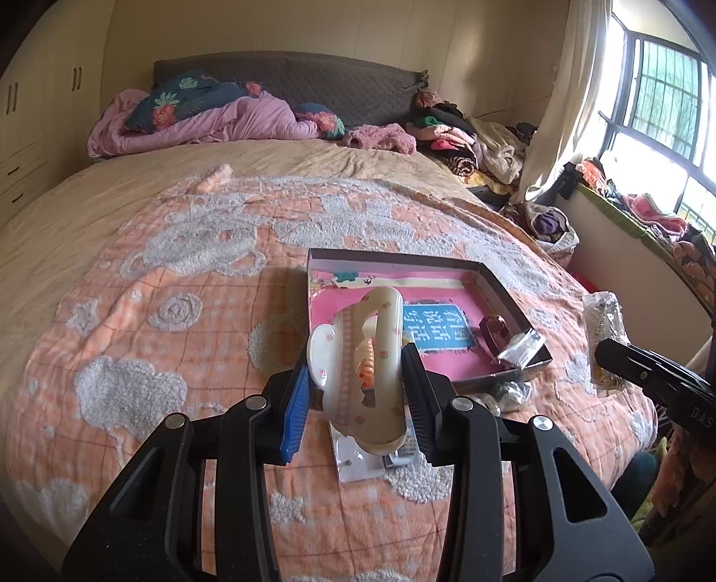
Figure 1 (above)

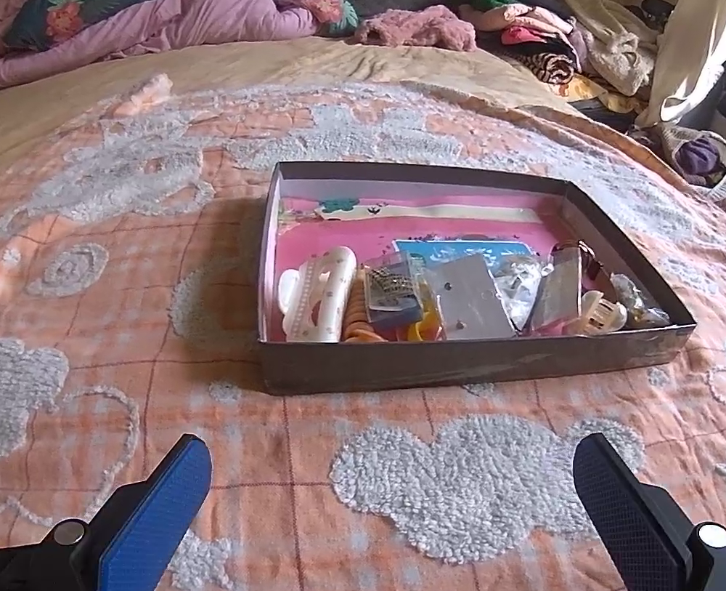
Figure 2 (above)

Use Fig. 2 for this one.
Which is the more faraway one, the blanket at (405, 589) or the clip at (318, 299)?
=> The clip.
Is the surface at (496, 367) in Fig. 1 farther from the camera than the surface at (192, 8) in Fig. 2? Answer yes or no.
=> No.
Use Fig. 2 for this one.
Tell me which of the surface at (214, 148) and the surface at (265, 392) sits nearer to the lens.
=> The surface at (265, 392).
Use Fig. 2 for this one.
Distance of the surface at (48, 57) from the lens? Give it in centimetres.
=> Approximately 102.3 cm.
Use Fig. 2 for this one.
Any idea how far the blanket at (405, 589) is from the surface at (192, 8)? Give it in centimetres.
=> Approximately 156.5 cm.
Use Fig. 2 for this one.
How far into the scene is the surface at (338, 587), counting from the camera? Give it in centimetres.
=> Approximately 16.4 cm.
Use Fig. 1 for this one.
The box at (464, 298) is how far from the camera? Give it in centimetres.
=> Approximately 42.3 cm.
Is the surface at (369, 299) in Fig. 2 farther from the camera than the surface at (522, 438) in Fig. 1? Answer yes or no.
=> Yes.
